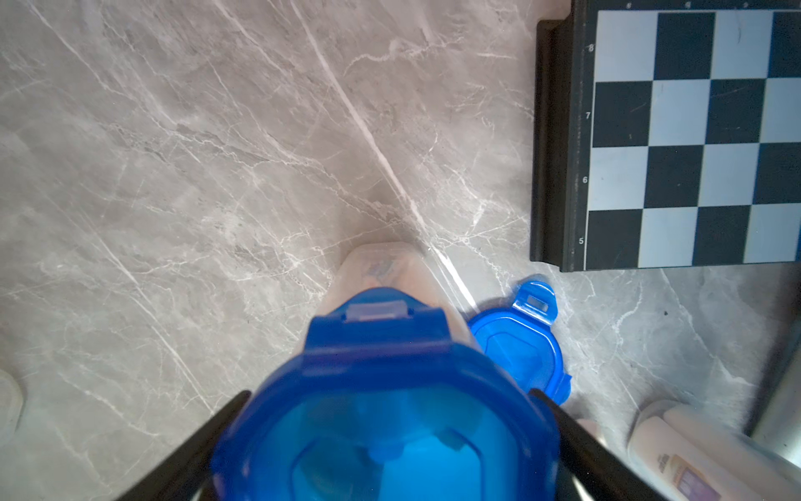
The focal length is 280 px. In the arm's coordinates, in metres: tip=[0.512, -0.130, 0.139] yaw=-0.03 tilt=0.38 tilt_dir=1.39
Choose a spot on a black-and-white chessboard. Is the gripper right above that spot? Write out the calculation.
Black-and-white chessboard: at (693, 130)
Where the gripper would land: (382, 301)
Gap right in the picture ≈ 0.190 m
Gap up in the picture ≈ 0.109 m
Picture right, in the arm's axes = (cos(yaw), sin(yaw)) = (cos(-0.03), sin(-0.03)) = (1.000, -0.030)
Picture up, in the arm's axes = (-sin(yaw), cos(yaw)) = (0.030, 1.000)
Move = gap right × picture right + gap up × picture up = 0.190 × (1.000, -0.030) + 0.109 × (0.030, 1.000) = (0.193, 0.103) m
Goal = tip + move = (0.512, -0.130) + (0.193, 0.103) = (0.705, -0.027) m
Length of the move = √(0.193² + 0.103²) = 0.219 m
Lined up (within 0.02 m)? 0.219 ≥ 0.02, so no
